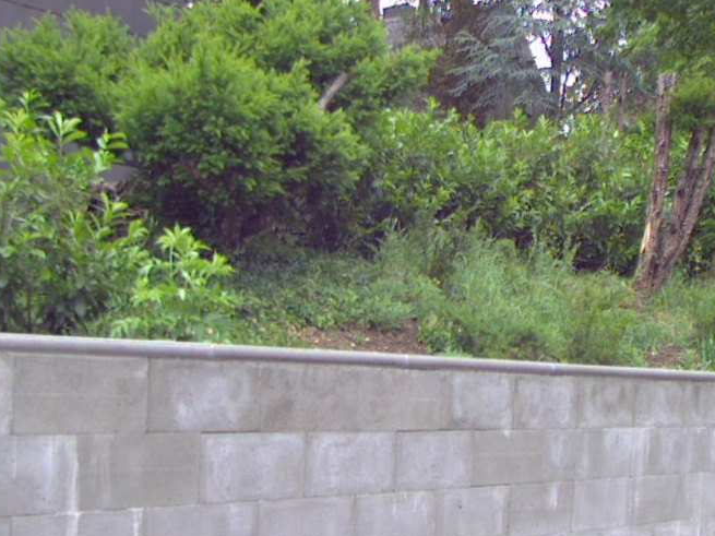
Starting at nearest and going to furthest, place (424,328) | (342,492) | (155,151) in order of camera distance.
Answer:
(342,492)
(155,151)
(424,328)

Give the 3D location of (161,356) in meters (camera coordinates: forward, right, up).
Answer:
(3.79, -0.69, -0.30)

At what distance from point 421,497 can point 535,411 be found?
84 centimetres

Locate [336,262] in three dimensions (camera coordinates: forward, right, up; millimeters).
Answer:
(8025, -150, 33)

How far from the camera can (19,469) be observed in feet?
11.2

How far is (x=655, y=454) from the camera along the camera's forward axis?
19.1 feet

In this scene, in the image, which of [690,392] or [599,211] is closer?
[690,392]

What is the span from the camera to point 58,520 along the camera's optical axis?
347cm

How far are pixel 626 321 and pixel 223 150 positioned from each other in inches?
167

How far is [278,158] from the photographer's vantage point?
665 centimetres

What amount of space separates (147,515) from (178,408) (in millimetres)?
380

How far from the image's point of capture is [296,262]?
302 inches

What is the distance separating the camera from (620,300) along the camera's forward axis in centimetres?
965

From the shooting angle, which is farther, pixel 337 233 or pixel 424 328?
pixel 337 233

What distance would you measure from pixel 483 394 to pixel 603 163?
7439 millimetres

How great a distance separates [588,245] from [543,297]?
308cm

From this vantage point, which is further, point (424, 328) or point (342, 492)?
point (424, 328)

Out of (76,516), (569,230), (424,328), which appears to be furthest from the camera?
(569,230)

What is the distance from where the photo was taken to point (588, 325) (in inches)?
300

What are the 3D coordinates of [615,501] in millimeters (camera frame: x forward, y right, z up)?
(5567, 1338, -1168)

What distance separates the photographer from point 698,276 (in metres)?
11.4

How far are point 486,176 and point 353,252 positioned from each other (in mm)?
2186

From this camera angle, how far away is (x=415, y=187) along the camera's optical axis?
31.9 ft
